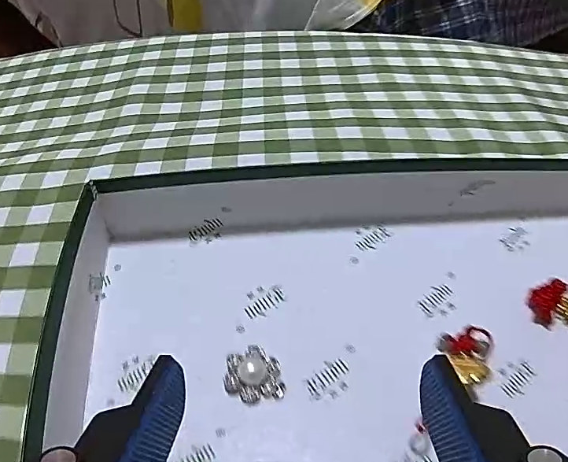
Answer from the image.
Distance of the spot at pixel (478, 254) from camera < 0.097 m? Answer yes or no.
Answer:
no
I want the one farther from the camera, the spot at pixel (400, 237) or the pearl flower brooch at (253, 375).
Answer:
the spot at pixel (400, 237)
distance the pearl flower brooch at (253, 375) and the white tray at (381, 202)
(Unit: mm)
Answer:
about 98 mm
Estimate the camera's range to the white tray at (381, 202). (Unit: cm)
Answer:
about 22.0 cm
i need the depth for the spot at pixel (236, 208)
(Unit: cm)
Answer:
about 21.7 cm
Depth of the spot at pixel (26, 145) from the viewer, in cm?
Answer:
about 30.0 cm
